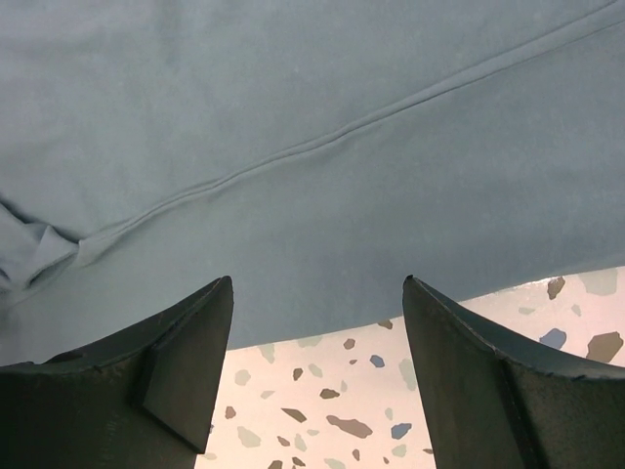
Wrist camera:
### How much distance separates the camera from the spot at pixel (117,328) in inches?
About 11.5 inches from the camera.

### Report the depth value at the spot at pixel (520,230). In inches, please.
8.3 inches.

### I want to know how far the spot at pixel (538,88) is from the camera. In inches, please.
Roughly 7.8 inches from the viewpoint.

### What's the depth to the spot at pixel (370,248) in inches?
That's 9.2 inches.

### Depth estimate for the spot at pixel (573,101), please. In inches, please.
Around 7.7 inches.

